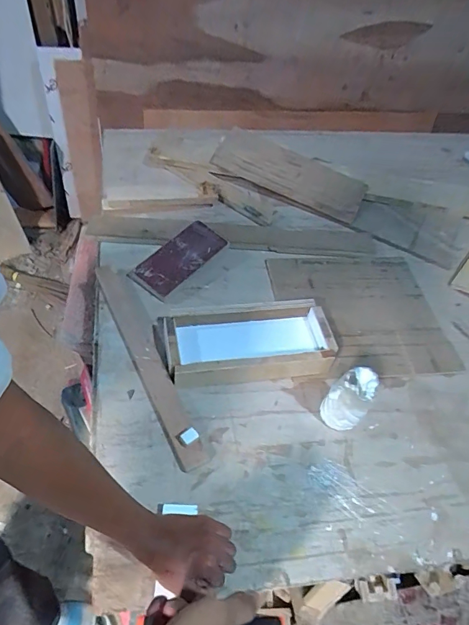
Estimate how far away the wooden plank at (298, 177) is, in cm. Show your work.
Edges: (218, 146), (360, 206)
Physical size ≈ 38.0 cm
Apparent size = sqrt((360 - 218)^2 + (206 - 146)^2) = 154 px
Focal length ≈ 400 px
Depth = focal length * physical size / apparent size = 400 * 38.0 / 154 = 98.7 cm
